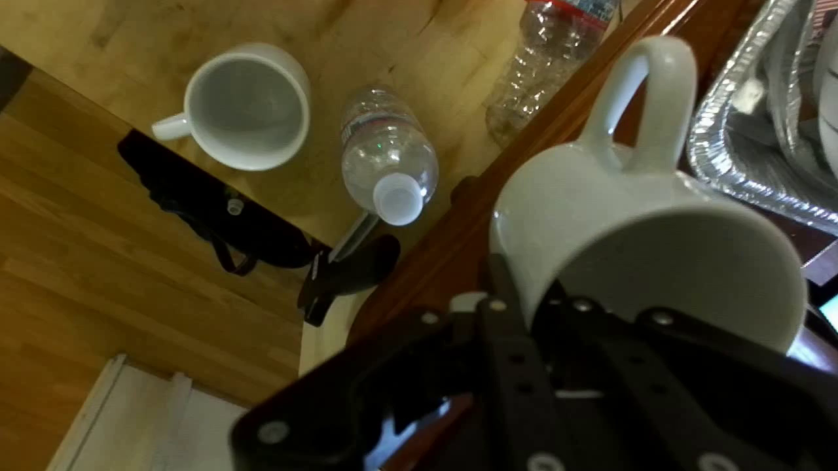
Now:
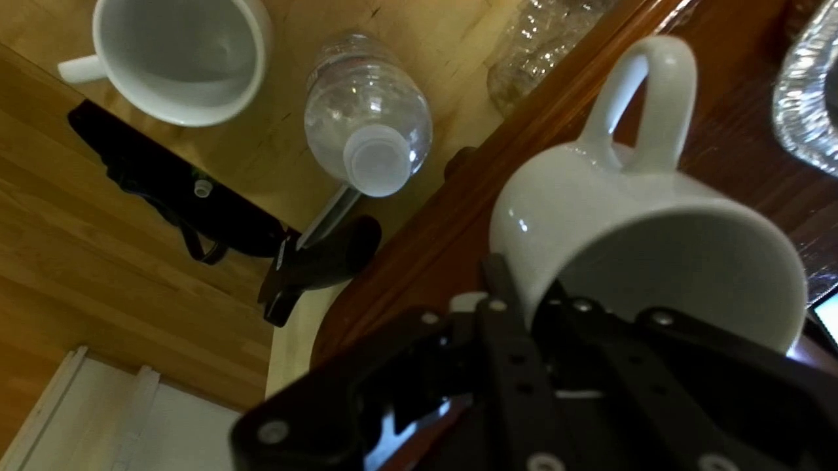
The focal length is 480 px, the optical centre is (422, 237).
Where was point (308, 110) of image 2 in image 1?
[344, 159]
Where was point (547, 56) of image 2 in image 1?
[536, 96]
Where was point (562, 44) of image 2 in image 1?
[547, 86]
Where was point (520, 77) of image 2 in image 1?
[512, 116]
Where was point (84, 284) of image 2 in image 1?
[123, 296]
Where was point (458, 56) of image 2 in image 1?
[460, 100]
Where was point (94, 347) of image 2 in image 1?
[131, 354]
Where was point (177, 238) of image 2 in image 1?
[209, 252]
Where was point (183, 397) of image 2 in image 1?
[213, 402]
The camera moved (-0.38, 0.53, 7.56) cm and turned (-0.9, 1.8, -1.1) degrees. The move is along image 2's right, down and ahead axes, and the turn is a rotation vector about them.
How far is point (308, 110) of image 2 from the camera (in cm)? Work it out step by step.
Match in image 1: (344, 159)
Lens distortion: small
Without the rotation = (344, 159) rotated by (0.9, -1.8, 1.1) degrees = (330, 149)
Parallax in y = 149 − 110 = 39 px
Pixels from centre = 149 − 237 = -88 px
Depth = (focal length × move down − pixels from centre × move ahead) ÷ parallax = (480 × 0.53 − (-88) × 7.56) ÷ 39 = (254.4 − (-665.28)) ÷ 39 = 919.68 ÷ 39 = 23.6 cm
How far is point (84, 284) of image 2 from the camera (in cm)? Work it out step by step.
Match in image 1: (123, 296)
Lens distortion: small
Without the rotation = (123, 296) rotated by (0.9, -1.8, 1.1) degrees = (101, 283)
Parallax in x = 101 − 84 = 17 px
Pixels from centre = 101 − 422 = -321 px
Depth = (focal length × move right − pixels from centre × move ahead) ÷ parallax = (480 × (-0.38) − (-321) × 7.56) ÷ 17 = (-182.4 − (-2426.76)) ÷ 17 = 2244.36 ÷ 17 = 132.0 cm
